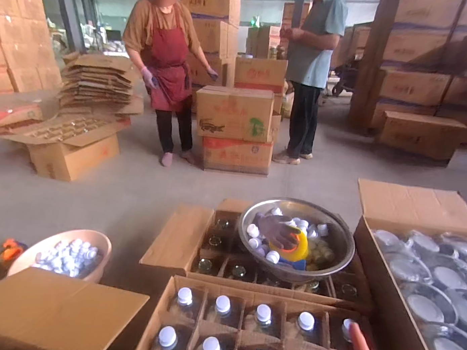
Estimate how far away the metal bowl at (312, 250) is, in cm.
87.0
